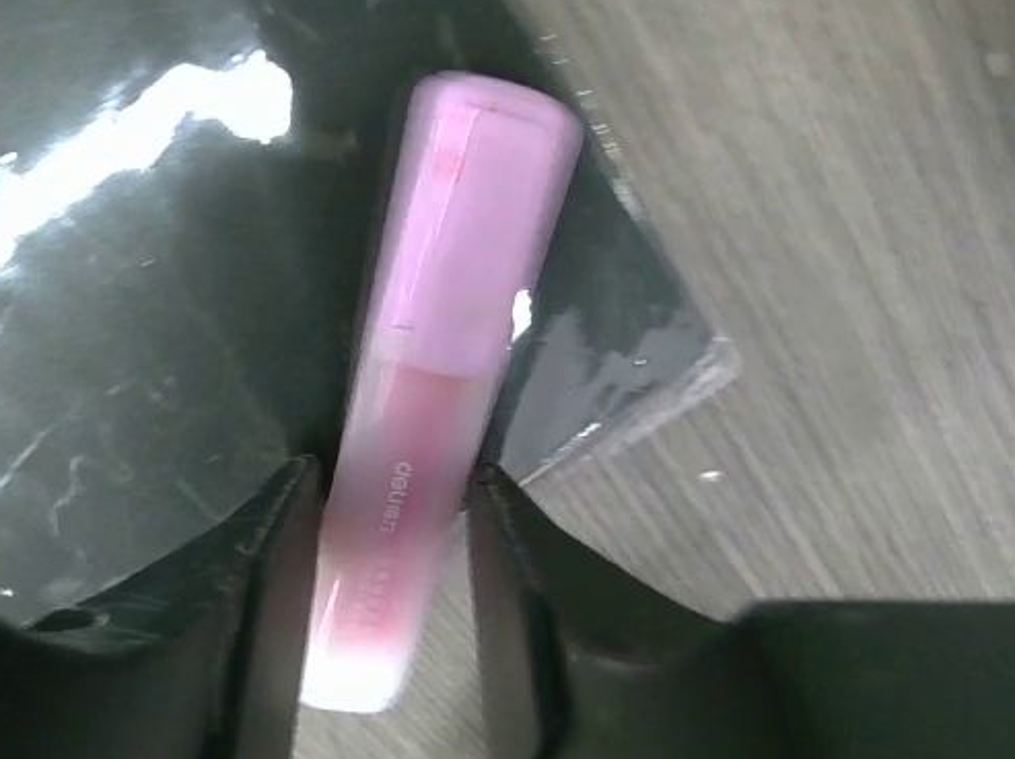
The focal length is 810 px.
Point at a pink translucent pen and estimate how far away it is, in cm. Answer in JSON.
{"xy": [488, 155], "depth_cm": 11.6}
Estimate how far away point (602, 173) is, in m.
0.142
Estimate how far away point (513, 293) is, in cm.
12.5
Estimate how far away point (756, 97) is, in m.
0.141
